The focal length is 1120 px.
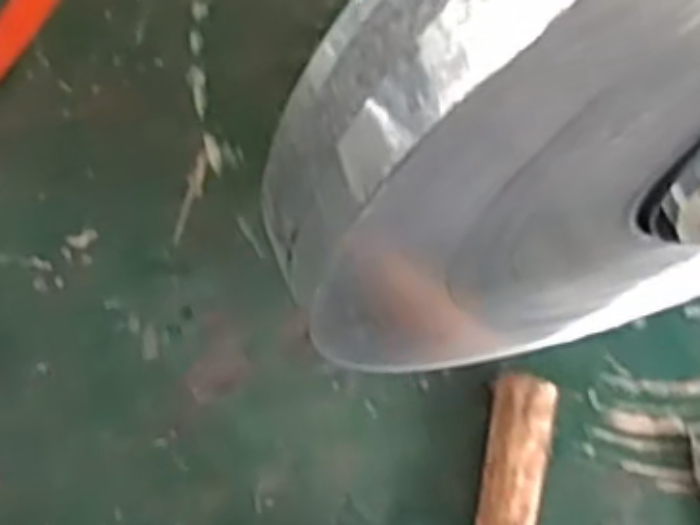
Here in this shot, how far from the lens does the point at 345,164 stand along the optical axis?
2.029 feet

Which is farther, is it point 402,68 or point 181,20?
point 181,20

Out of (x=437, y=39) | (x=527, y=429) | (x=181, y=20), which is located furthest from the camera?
(x=181, y=20)

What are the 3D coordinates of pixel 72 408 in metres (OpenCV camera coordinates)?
(-0.357, 0.188, 1.427)

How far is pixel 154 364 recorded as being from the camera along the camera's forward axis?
1438 mm

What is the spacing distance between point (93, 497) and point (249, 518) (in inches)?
7.84

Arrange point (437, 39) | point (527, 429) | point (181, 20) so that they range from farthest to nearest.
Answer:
point (181, 20), point (527, 429), point (437, 39)

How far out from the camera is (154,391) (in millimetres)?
1430

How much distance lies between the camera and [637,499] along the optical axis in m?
1.407

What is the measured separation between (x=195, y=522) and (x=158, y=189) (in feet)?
1.430

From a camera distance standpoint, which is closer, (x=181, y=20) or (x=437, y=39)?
(x=437, y=39)

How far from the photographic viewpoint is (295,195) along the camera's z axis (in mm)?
698

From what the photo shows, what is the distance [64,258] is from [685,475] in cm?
83.6

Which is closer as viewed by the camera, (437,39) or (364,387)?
(437,39)

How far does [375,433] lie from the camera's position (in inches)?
55.48

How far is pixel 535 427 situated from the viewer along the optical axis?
137.4 cm

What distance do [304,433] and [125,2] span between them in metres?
0.654

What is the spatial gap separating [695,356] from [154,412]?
0.688 meters

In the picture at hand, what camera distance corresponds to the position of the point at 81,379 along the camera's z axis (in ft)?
4.711

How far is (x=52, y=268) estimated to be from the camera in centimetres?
146.4

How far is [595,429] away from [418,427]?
0.220 m

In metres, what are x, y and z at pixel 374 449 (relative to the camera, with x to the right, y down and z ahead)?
(0.029, 0.232, 1.403)

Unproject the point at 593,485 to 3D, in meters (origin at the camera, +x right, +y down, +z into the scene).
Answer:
(0.299, 0.275, 1.408)
